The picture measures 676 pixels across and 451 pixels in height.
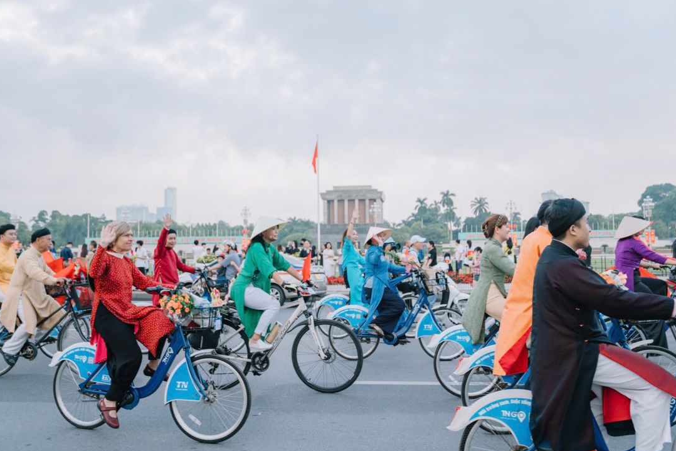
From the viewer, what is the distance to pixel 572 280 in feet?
9.24

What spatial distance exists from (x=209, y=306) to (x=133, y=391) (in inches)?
34.2

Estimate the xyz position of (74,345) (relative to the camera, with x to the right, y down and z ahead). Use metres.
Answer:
(-2.14, 0.98, 4.83)

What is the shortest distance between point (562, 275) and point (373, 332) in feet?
14.4

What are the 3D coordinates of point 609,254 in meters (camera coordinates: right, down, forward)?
(20.09, 2.18, 44.04)

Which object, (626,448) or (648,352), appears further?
(648,352)

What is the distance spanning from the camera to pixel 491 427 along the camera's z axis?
3.06 m

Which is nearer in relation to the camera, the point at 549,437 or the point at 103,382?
the point at 549,437

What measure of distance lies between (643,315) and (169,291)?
345cm

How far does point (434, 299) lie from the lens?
7703 mm

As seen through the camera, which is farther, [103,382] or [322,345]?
[322,345]

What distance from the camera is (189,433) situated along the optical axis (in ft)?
15.0

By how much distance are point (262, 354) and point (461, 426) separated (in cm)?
296

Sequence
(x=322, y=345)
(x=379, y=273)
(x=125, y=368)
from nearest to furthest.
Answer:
(x=125, y=368)
(x=322, y=345)
(x=379, y=273)

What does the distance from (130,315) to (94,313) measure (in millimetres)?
273

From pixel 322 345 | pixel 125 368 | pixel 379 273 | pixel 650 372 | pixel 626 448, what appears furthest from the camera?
pixel 379 273

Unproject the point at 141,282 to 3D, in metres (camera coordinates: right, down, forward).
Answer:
(-1.62, 0.47, 4.90)

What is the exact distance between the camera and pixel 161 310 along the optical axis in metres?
4.65

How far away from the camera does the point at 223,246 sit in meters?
15.6

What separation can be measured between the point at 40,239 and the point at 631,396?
20.2ft

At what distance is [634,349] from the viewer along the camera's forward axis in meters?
4.60

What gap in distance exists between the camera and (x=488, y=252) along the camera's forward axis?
205 inches

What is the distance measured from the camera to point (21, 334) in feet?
21.5
